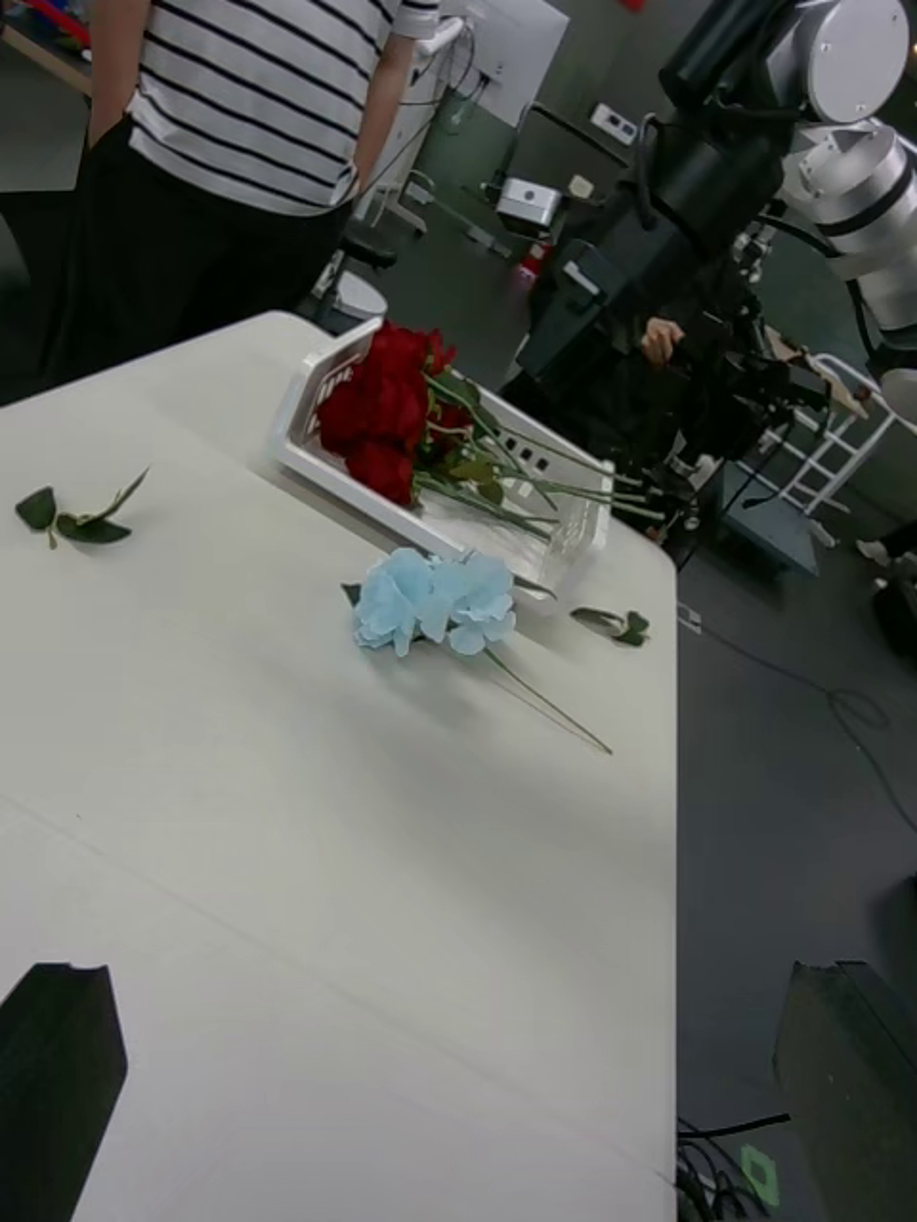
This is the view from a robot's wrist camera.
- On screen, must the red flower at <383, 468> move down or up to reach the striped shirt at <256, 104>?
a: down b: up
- b: up
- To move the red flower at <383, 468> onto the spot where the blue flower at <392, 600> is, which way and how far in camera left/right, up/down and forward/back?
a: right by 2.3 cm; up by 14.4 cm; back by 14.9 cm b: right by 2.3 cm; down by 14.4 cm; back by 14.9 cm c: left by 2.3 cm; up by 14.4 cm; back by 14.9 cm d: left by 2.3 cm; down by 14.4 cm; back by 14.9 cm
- b: right by 2.3 cm; down by 14.4 cm; back by 14.9 cm
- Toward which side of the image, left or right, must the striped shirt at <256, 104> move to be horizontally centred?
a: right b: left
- a: right
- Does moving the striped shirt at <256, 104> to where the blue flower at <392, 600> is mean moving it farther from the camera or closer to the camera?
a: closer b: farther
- a: closer
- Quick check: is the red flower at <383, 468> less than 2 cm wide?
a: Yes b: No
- b: No
